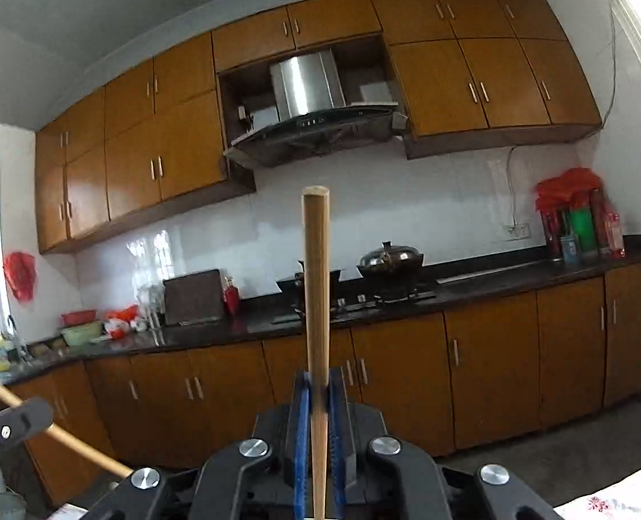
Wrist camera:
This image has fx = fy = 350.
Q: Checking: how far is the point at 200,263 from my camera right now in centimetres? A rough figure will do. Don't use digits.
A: Two hundred five centimetres.
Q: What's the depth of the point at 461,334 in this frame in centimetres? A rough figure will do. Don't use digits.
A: One hundred twenty-seven centimetres.
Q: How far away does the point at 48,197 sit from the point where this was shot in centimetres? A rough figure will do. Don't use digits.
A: One hundred eighty-four centimetres.
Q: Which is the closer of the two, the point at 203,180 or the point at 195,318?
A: The point at 203,180.
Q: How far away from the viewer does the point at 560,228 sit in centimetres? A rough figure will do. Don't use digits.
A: One hundred fifty-four centimetres.
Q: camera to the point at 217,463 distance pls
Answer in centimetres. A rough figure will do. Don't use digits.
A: Seven centimetres.
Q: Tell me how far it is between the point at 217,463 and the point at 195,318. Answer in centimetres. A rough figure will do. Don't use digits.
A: Two hundred four centimetres.
